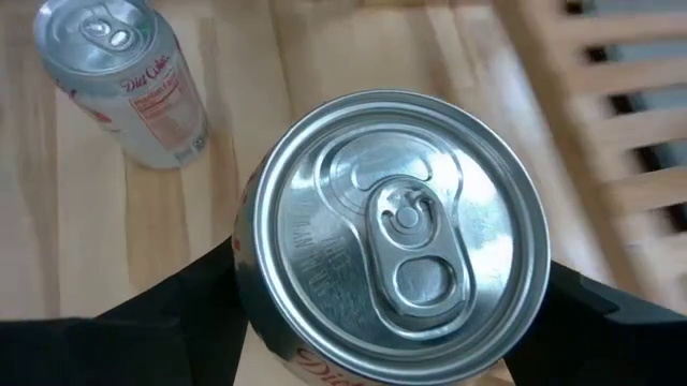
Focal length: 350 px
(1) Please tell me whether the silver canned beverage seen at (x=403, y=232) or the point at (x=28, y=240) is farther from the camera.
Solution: Ranking the silver canned beverage seen at (x=403, y=232) and the point at (x=28, y=240) by depth, the farther comes out as the point at (x=28, y=240).
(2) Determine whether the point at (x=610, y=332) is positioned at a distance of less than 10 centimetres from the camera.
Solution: yes
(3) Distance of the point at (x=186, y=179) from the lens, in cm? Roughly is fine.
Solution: From where the picture was taken, the point at (x=186, y=179) is about 28 centimetres away.
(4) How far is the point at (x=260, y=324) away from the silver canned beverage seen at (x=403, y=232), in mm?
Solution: The direct distance between the point at (x=260, y=324) and the silver canned beverage seen at (x=403, y=232) works out to 32 millimetres.
